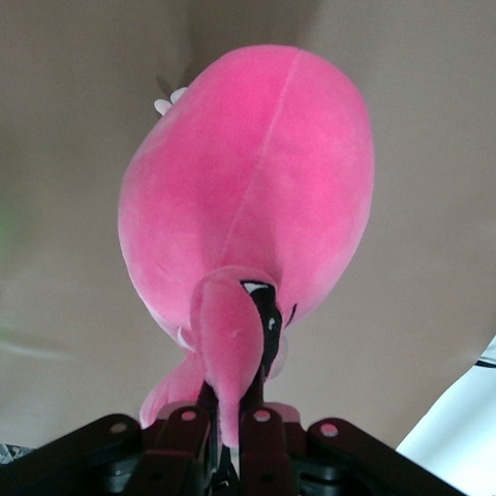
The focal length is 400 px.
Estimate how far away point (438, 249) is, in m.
0.603
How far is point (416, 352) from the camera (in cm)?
76.4
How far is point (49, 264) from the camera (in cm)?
70.2
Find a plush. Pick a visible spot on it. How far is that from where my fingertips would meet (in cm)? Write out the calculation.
Where the fingertips would meet: at (235, 403), depth ≈ 16.4 cm
Plush: at (247, 193), depth ≈ 17.4 cm
Ahead = object depth - fingertip depth = 17.4 - 16.4 = 1.0 cm
Right of the fingertips ≈ 0.5 cm
Down from the fingertips ≈ -8.8 cm
Straight-line distance = sqrt(ahead^2 + right^2 + down^2) = sqrt(1.0^2 + 0.5^2 + (-8.8)^2) = 8.9 cm
